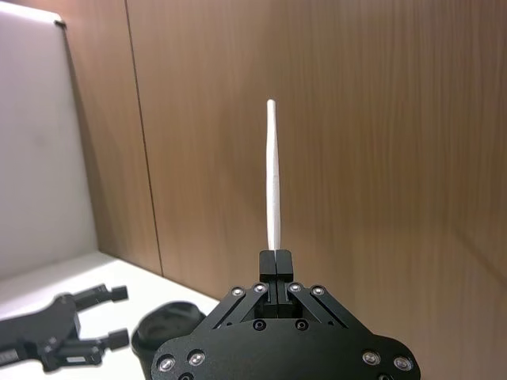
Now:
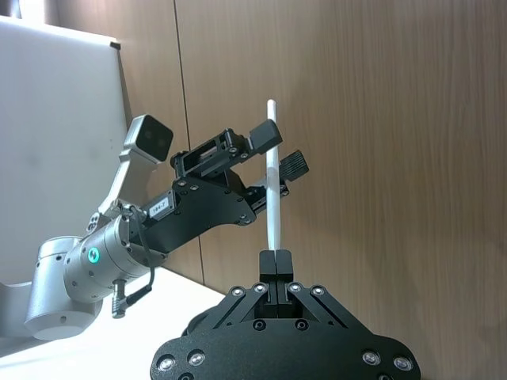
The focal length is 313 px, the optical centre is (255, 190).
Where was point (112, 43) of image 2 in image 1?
[56, 22]
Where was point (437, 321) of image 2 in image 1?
[379, 305]
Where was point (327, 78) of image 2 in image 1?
[278, 71]
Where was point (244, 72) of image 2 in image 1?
[197, 61]
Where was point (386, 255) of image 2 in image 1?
[334, 245]
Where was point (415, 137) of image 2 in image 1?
[360, 132]
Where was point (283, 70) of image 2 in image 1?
[236, 61]
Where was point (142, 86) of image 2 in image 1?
[92, 71]
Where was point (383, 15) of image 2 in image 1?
[330, 11]
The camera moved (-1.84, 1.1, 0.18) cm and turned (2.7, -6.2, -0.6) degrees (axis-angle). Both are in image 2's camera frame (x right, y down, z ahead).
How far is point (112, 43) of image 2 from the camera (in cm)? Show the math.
Match in image 1: (56, 22)
Lens distortion: small
Without the rotation = (56, 22) rotated by (-2.7, 6.2, 0.6) degrees = (106, 48)
Parallax in x = 106 - 112 = -6 px, too small to triangulate
Depth ≈ 88.1 cm
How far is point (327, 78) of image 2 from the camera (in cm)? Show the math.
Match in image 1: (278, 71)
Lens distortion: small
Without the rotation = (278, 71) rotated by (-2.7, 6.2, 0.6) degrees = (313, 86)
Parallax in x = 313 - 327 = -14 px
Pixels from centre = 313 - 255 = 58 px
Depth = (focal length * move right - pixels from centre * move ahead) / parallax = (313 * (-1.84) - 58 * 0.18) / (-14) = (-575.92 - 10.44) / (-14) = -586.36 / (-14) = 41.9 cm
